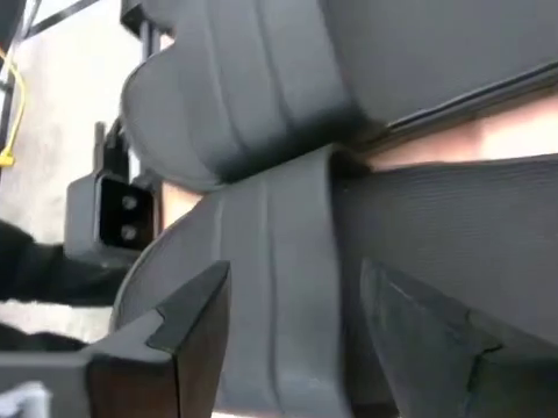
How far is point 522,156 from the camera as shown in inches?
6.54

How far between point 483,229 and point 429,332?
0.326 feet

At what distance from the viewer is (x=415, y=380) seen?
0.253 ft

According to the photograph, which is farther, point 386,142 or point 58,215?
point 58,215

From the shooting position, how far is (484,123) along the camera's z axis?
17.5 centimetres

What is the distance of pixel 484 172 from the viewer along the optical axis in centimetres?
16.1

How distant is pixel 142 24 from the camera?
282 mm

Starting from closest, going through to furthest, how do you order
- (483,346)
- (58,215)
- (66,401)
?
(66,401)
(483,346)
(58,215)

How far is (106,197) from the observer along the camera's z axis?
0.765 feet

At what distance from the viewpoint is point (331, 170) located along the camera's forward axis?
0.18 metres

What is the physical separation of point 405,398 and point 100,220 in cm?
20.3

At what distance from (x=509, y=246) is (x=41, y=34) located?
2611 millimetres

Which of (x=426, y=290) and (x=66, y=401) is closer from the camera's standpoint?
(x=66, y=401)

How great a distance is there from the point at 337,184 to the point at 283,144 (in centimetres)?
3.2

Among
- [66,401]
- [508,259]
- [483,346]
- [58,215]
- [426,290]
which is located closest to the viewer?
[66,401]

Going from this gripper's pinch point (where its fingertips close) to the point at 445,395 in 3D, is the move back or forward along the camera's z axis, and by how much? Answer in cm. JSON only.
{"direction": "back", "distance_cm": 4.2}

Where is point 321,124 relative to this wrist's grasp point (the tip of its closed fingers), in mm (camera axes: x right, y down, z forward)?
(14, -58, 62)

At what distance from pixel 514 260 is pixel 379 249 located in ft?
0.17

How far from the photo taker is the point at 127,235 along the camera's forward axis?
0.24m

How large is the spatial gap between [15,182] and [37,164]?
0.18 m

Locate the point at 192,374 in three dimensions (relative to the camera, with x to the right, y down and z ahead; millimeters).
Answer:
(-15, 29, 65)

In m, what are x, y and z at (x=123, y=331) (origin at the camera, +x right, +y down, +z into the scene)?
(-0.027, 0.021, 0.063)

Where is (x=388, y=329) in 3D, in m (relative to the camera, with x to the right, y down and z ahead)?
(0.026, 0.028, 0.088)

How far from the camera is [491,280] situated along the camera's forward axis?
149 mm

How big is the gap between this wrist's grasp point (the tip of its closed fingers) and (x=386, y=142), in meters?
0.10

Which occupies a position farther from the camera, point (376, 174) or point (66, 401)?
point (376, 174)

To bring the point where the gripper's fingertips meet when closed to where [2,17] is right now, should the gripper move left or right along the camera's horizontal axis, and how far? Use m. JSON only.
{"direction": "left", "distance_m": 1.641}
